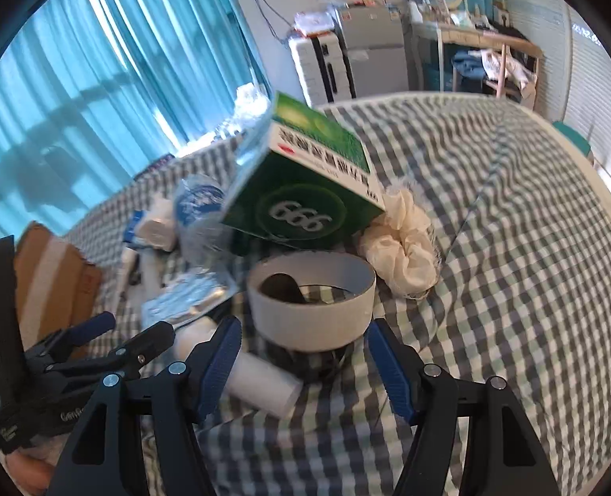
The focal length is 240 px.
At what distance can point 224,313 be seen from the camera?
19.3 cm

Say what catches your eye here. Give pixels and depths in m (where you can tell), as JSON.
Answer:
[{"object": "white ring", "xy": [310, 304]}, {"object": "cream scrunchie", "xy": [405, 249], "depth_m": 0.169}, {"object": "white tube", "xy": [266, 383], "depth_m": 0.134}]

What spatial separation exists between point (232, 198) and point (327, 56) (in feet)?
4.80

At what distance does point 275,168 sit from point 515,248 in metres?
0.21

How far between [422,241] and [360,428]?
0.14m

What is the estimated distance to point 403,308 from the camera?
0.16m

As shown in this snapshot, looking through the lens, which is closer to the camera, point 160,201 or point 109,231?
point 160,201

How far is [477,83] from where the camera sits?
0.94 meters

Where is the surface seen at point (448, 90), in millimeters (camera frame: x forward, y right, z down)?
(1199, 978, -1094)

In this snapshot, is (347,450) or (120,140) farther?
(120,140)

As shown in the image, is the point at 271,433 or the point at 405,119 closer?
the point at 271,433

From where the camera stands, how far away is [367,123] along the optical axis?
0.25 meters

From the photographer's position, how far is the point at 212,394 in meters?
0.07

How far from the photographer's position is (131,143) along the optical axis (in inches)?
49.85

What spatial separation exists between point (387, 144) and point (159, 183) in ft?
1.08

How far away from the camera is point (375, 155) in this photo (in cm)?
23.4

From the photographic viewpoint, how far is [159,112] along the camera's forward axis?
4.962 ft

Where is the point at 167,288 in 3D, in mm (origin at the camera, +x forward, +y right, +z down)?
(212, -136, 39)
